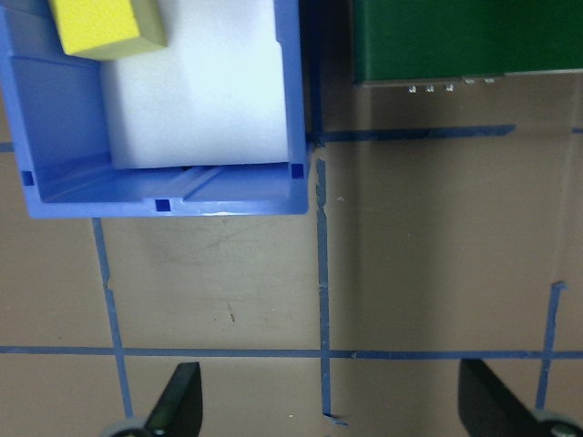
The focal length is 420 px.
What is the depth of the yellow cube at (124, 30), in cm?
32.1
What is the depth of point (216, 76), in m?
0.370
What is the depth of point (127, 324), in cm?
48.3
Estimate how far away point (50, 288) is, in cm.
47.8
